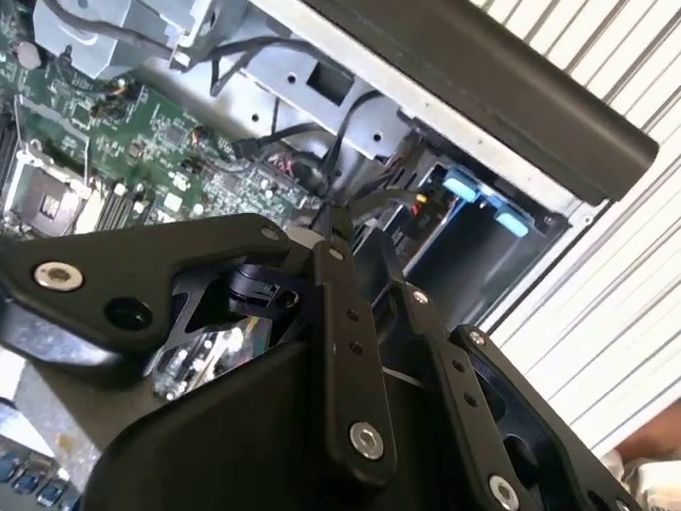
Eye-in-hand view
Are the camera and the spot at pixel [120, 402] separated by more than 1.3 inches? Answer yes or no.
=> yes
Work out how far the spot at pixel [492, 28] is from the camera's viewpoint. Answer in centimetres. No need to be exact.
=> 17 centimetres
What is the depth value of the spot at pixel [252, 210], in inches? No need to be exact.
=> 14 inches
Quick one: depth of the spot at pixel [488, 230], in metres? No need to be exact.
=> 0.28 metres
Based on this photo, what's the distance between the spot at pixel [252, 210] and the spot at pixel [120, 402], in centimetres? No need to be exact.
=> 31 centimetres
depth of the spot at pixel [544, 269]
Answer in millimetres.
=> 204 millimetres
